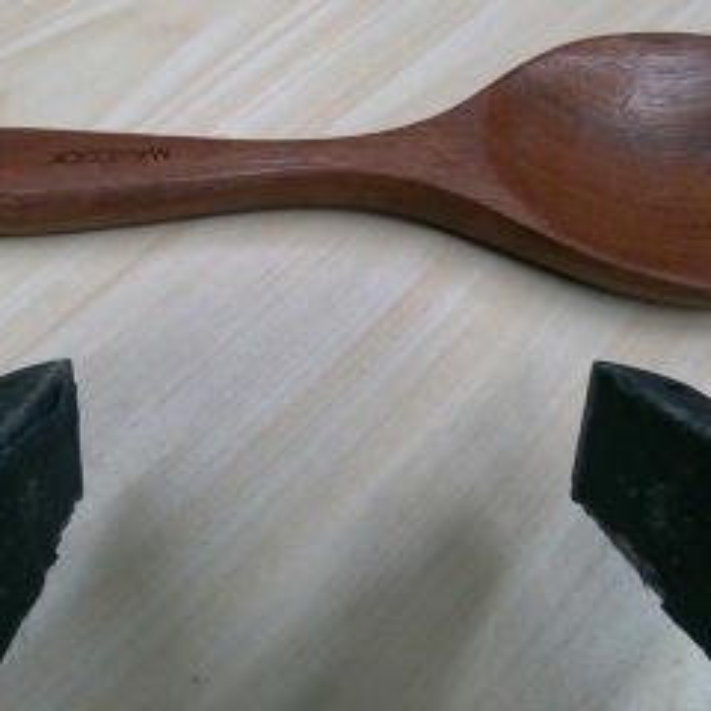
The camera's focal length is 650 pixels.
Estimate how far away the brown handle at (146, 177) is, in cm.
14.1
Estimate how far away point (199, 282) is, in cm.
14.0
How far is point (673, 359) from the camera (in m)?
0.135
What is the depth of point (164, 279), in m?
0.140
